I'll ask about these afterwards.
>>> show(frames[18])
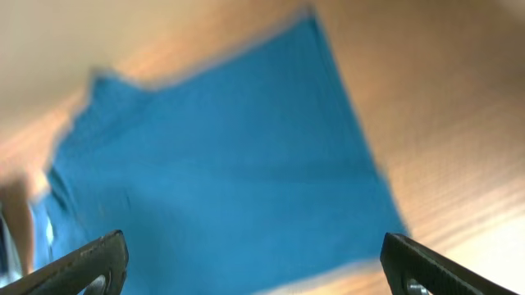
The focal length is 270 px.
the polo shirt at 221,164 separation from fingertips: 0.447 m
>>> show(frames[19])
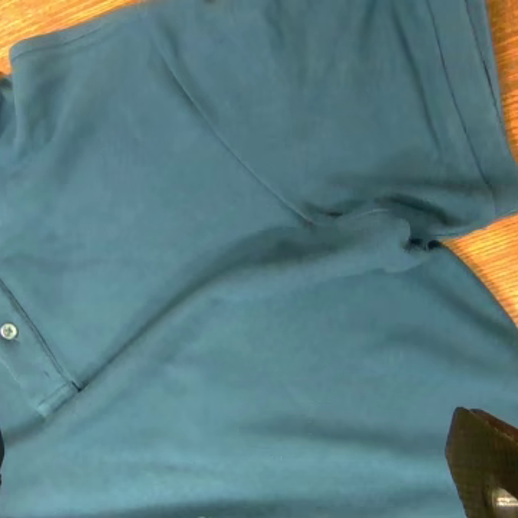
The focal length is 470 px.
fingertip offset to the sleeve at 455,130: right 0.127 m; up 0.027 m; forward 0.205 m
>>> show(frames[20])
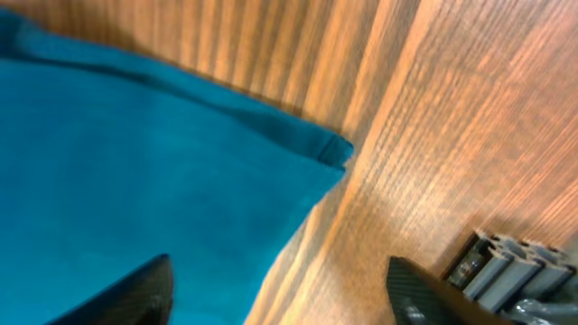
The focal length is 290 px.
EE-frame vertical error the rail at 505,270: down 0.050 m
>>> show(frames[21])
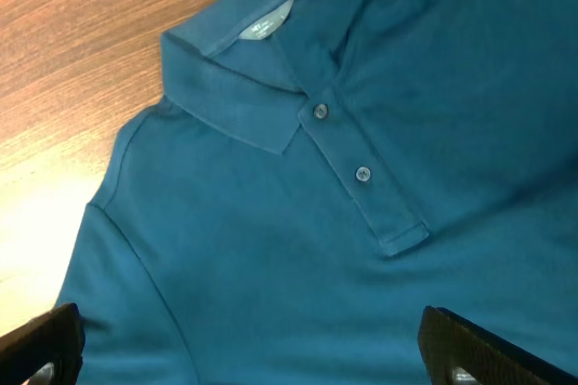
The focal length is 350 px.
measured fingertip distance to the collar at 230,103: 0.235 m
